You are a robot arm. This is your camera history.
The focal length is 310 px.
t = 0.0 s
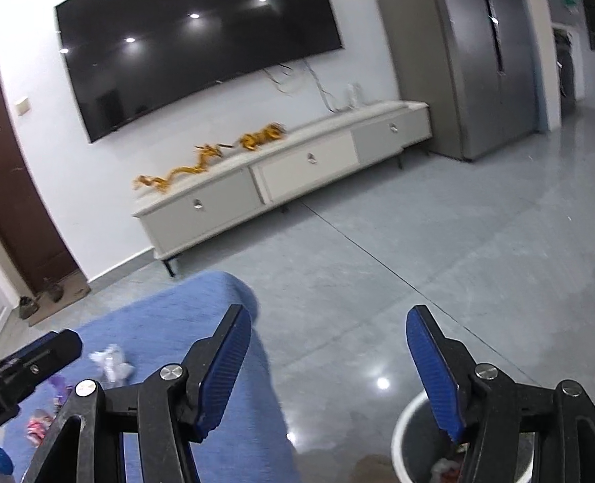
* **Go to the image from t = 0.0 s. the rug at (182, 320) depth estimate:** 49 centimetres
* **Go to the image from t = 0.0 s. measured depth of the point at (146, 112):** 142 centimetres
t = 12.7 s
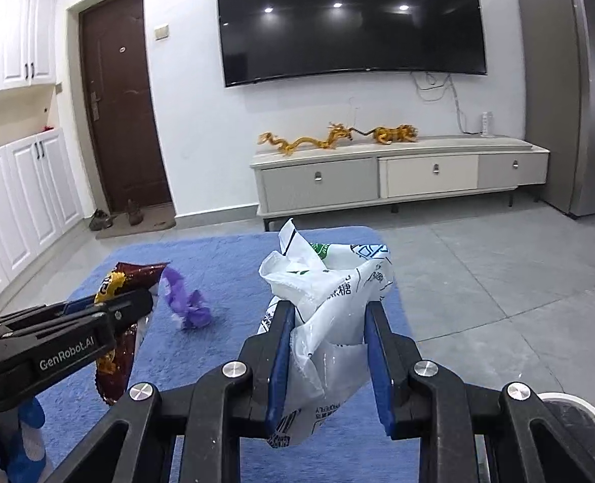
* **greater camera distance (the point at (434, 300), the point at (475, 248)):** the point at (475, 248)
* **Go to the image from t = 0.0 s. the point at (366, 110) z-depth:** 180 centimetres
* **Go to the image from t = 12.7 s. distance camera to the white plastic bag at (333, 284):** 12 centimetres
